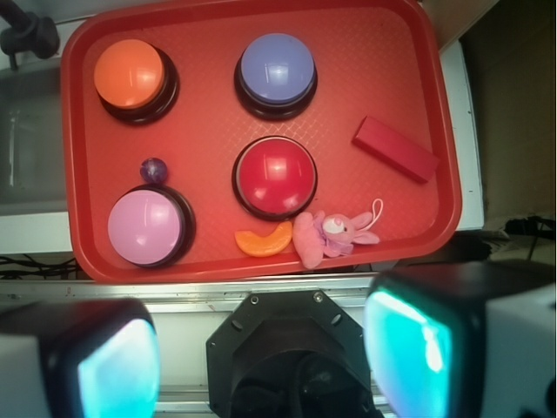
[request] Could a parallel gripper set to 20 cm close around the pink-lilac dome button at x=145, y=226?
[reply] Yep.
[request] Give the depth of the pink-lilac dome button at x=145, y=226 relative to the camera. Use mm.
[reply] Measured from the camera, the pink-lilac dome button at x=145, y=226 is 261 mm away.
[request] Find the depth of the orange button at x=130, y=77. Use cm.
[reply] The camera sees the orange button at x=130, y=77 at a depth of 26.1 cm.
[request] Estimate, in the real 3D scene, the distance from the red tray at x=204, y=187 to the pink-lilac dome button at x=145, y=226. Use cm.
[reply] A straight line from the red tray at x=204, y=187 to the pink-lilac dome button at x=145, y=226 would be 7.1 cm long.
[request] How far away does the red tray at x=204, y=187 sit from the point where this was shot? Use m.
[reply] Measured from the camera, the red tray at x=204, y=187 is 0.297 m away.
